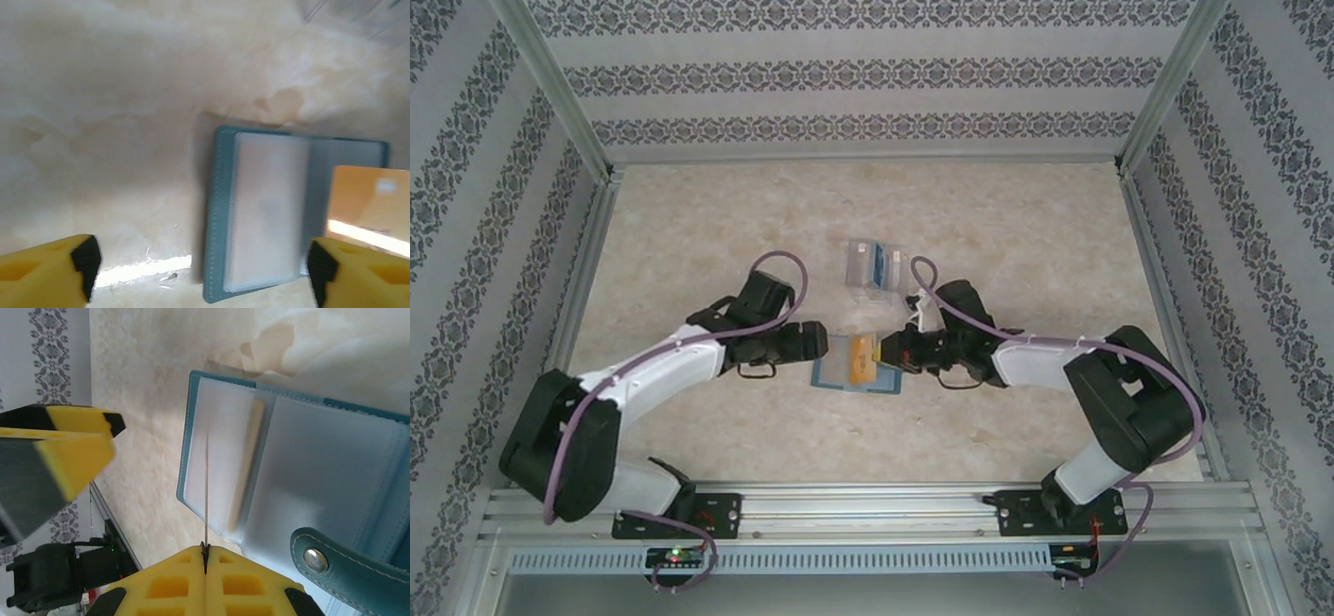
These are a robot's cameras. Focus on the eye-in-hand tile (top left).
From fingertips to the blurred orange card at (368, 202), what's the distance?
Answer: Estimated at 10.6 cm.
